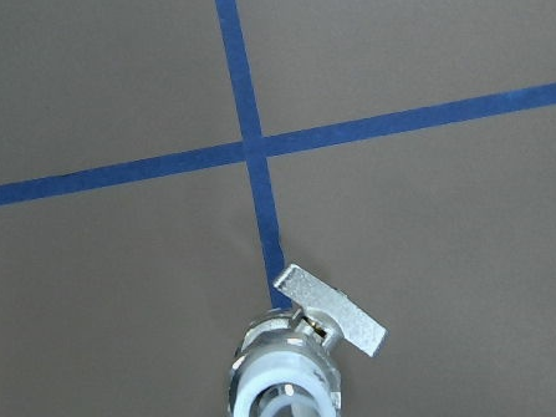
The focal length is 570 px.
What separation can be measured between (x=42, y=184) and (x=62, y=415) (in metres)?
0.12

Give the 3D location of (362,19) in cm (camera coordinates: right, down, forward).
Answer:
(4.1, -9.2, 27.7)

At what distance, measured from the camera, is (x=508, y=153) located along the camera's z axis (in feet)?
0.91

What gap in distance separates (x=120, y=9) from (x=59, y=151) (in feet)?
0.26

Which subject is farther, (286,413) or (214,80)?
(214,80)

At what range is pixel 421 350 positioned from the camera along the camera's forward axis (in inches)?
11.14

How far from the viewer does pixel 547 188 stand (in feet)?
0.91

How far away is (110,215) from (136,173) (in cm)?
2.5

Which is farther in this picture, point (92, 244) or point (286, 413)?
point (92, 244)

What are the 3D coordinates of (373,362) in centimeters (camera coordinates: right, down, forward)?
(4.6, 7.4, 28.4)

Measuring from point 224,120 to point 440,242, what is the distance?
0.12 m

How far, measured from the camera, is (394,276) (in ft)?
0.93

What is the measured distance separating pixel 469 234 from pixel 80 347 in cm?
19.9

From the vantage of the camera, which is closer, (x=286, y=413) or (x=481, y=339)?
(x=286, y=413)

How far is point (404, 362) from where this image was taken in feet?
0.93

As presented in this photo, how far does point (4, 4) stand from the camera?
11.09 inches

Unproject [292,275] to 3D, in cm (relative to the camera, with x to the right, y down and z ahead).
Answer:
(0.6, 2.7, 23.4)

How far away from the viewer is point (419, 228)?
0.28m

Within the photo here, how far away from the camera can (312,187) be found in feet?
0.92

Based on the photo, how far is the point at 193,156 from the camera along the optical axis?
282 mm

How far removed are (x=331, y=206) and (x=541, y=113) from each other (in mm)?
108
